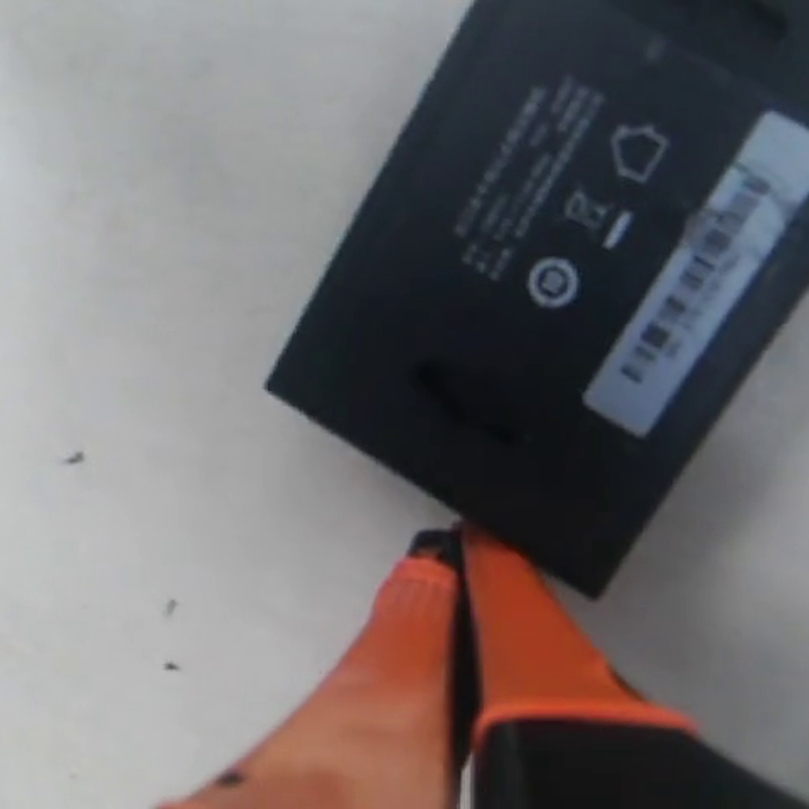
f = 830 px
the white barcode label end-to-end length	4.1 centimetres
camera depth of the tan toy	not in this picture
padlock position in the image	no padlock visible
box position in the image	[590, 287]
